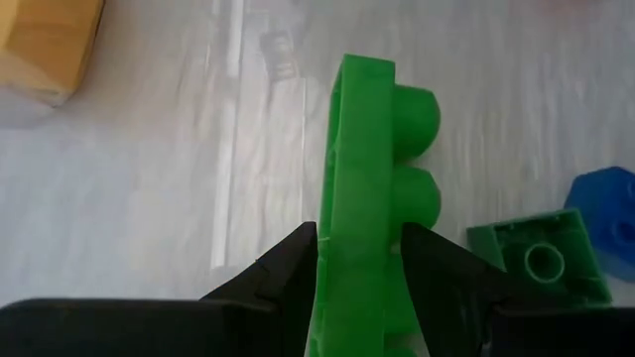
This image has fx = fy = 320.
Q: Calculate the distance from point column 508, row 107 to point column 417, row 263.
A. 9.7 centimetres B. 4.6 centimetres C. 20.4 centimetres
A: A
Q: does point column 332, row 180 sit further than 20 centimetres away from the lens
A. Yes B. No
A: B
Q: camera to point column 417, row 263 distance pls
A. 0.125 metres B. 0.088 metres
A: B
